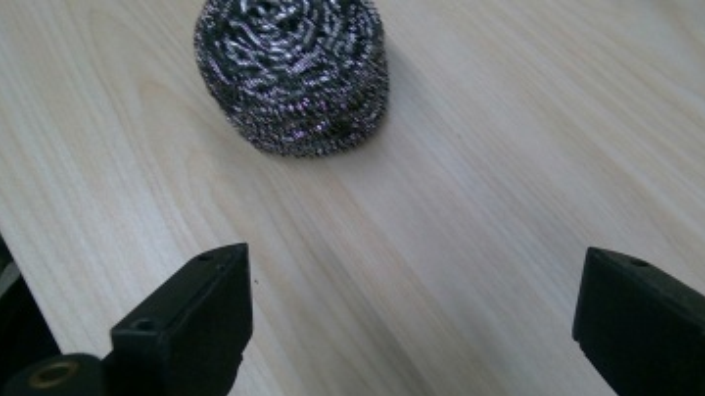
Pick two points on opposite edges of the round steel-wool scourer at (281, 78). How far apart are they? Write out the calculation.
Physical span ≈ 5.4 cm
Opposite edges: (204, 78), (386, 78)
Span in pixels = 386 - 204 = 182 px
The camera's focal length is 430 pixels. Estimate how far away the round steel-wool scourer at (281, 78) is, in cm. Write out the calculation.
Distance from the camera = focal length × physical span / span in pixels = 430 × 5.4 / 182 = 12.8 cm
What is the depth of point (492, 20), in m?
0.165
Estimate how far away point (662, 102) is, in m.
0.153
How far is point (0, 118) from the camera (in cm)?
15.9
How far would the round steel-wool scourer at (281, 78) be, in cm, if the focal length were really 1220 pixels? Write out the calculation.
Distance from the camera = focal length × physical span / span in pixels = 1220 × 5.4 / 182 = 36.2 cm
